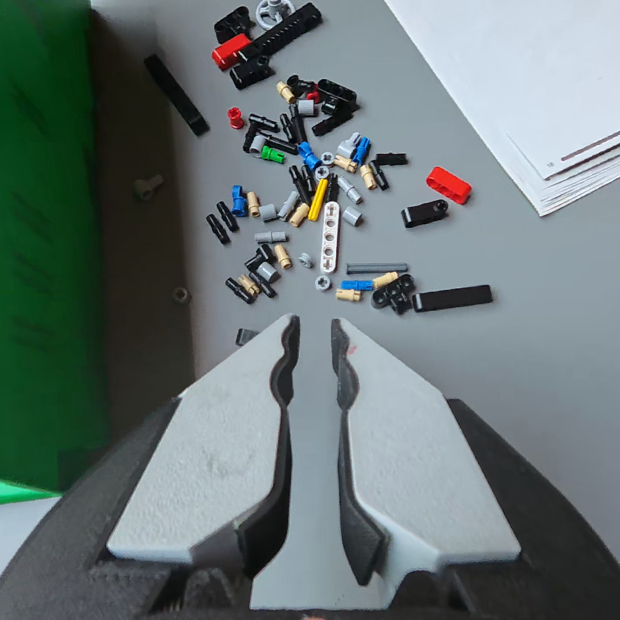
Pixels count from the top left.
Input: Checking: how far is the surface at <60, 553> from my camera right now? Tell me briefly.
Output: 6.0 cm.
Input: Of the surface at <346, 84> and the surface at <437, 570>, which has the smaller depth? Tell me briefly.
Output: That's the surface at <437, 570>.
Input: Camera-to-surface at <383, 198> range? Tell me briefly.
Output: Depth: 22.9 cm.
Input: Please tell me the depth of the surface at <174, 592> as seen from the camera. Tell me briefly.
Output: 5.6 cm from the camera.
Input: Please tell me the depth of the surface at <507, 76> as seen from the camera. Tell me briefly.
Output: The surface at <507, 76> sits about 24.5 cm away.
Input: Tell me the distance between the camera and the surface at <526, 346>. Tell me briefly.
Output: Around 20.2 cm.
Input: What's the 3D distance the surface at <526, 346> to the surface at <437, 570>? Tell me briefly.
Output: Roughly 17.1 cm in a straight line.
